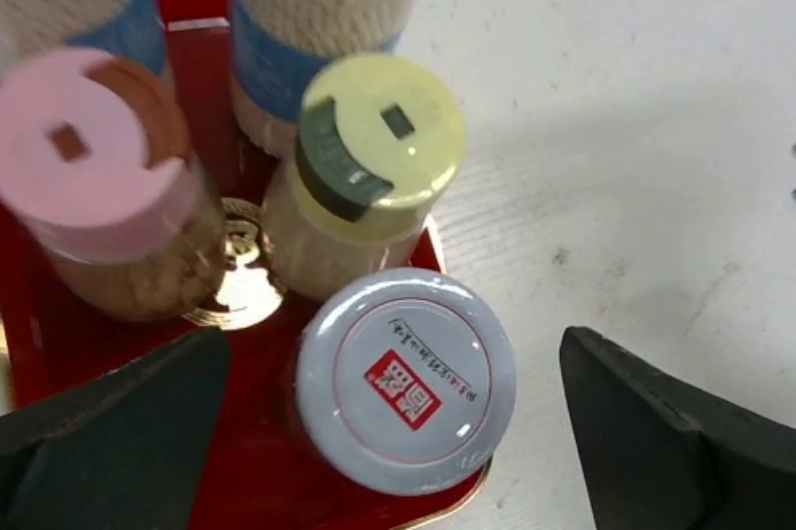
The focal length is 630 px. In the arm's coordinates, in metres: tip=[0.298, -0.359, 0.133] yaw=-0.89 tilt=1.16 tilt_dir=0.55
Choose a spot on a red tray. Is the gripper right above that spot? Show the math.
Red tray: at (274, 513)
Going straight down, the gripper lands at: (370, 354)
Offset right in the image: about -0.016 m
Offset up in the image: about -0.050 m
Image right, in the arm's axes = (cos(yaw), sin(yaw)) = (cos(-0.89), sin(-0.89)) = (0.629, -0.777)
Image up, in the arm's axes = (-sin(yaw), cos(yaw)) = (0.777, 0.629)
Move = offset right * image right + offset up * image up = -0.016 * (0.629, -0.777) + (-0.050) * (0.777, 0.629) = (-0.049, -0.019) m
Target = tip + move = (0.298, -0.359) + (-0.049, -0.019) = (0.249, -0.378) m
Length of the move = sqrt((-0.049)^2 + (-0.019)^2) = 0.053 m
Lined up (within 0.02 m)? 0.053 >= 0.02, so no
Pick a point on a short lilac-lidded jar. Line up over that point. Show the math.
Short lilac-lidded jar: at (407, 363)
Going straight down, the gripper lands at: (370, 354)
Offset right in the image: about 0.010 m
Offset up in the image: about -0.002 m
Image right, in the arm's axes = (cos(yaw), sin(yaw)) = (cos(-0.89), sin(-0.89)) = (0.629, -0.777)
Image up, in the arm's axes = (-sin(yaw), cos(yaw)) = (0.777, 0.629)
Move = offset right * image right + offset up * image up = 0.010 * (0.629, -0.777) + (-0.002) * (0.777, 0.629) = (0.005, -0.009) m
Target = tip + move = (0.298, -0.359) + (0.005, -0.009) = (0.303, -0.368) m
Length of the move = sqrt(0.005^2 + (-0.009)^2) = 0.010 m
Lined up before the move (within 0.02 m)? 0.010 < 0.02, so yes
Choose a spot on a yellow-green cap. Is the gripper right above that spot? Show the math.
Yellow-green cap: at (381, 127)
Going straight down, the gripper lands at: (370, 354)
Offset right in the image: about -0.001 m
Offset up in the image: about 0.060 m
Image right, in the arm's axes = (cos(yaw), sin(yaw)) = (cos(-0.89), sin(-0.89)) = (0.629, -0.777)
Image up, in the arm's axes = (-sin(yaw), cos(yaw)) = (0.777, 0.629)
Move = offset right * image right + offset up * image up = -0.001 * (0.629, -0.777) + 0.060 * (0.777, 0.629) = (0.046, 0.039) m
Target = tip + move = (0.298, -0.359) + (0.046, 0.039) = (0.344, -0.320) m
Length of the move = sqrt(0.046^2 + 0.039^2) = 0.060 m
Lined up (within 0.02 m)? 0.060 >= 0.02, so no
